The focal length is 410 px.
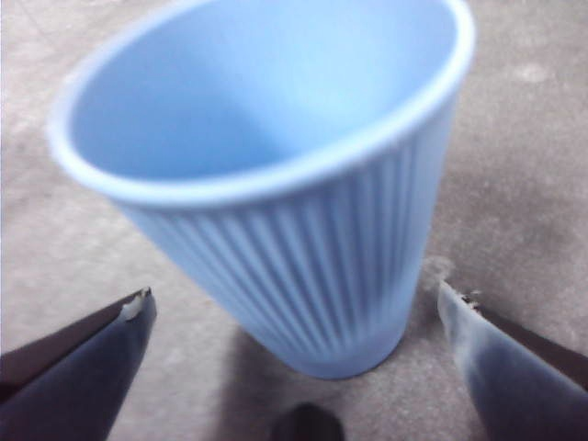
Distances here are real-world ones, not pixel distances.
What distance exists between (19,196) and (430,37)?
0.266m

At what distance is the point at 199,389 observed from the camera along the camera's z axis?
0.495ft

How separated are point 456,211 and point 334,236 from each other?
0.125m

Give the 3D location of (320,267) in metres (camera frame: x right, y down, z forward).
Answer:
(0.003, 0.009, 0.077)

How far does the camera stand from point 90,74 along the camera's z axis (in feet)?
0.316

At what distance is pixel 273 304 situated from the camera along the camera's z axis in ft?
0.291

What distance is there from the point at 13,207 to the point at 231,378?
0.192 meters

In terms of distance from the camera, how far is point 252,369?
0.152 meters

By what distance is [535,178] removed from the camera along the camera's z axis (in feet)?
0.597

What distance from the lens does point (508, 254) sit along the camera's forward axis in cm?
16.0

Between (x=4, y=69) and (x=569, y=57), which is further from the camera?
(x=4, y=69)

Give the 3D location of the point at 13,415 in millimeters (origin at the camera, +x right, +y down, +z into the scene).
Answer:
(-51, 35, 73)

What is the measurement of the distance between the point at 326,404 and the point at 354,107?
9.6 cm

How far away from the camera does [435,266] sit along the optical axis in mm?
164

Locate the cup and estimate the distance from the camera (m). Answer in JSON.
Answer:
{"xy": [277, 193], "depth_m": 0.059}

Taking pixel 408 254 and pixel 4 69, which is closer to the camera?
pixel 408 254

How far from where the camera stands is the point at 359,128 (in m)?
0.126

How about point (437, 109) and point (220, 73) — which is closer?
point (437, 109)
